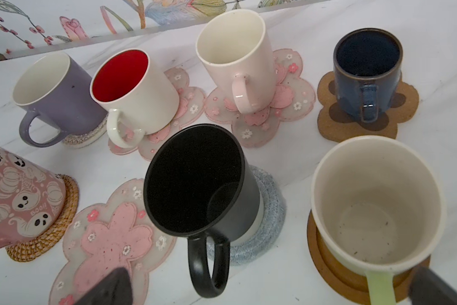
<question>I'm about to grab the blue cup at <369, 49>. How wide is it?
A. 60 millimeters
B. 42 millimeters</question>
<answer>A.</answer>
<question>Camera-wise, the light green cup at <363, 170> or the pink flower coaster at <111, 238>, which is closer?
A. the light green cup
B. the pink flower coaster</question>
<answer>A.</answer>
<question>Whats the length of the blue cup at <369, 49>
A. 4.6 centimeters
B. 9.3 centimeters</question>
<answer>B.</answer>
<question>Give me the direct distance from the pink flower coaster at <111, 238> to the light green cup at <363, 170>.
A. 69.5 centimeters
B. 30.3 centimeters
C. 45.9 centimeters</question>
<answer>B.</answer>
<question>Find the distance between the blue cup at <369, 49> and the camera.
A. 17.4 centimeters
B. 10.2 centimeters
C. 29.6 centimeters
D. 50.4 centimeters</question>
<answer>C.</answer>
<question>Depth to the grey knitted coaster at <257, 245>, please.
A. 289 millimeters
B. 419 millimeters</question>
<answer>A.</answer>
